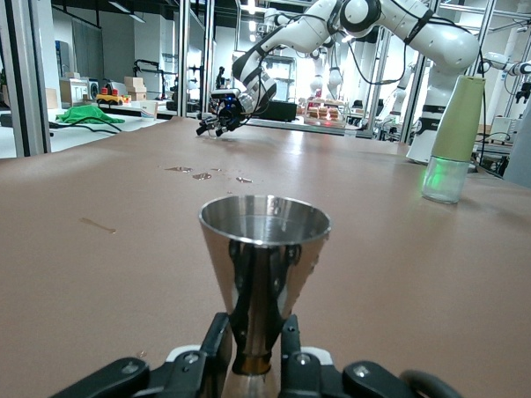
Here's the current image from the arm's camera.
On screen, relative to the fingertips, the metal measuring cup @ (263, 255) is higher.
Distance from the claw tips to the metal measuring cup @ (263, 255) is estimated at 78 mm.
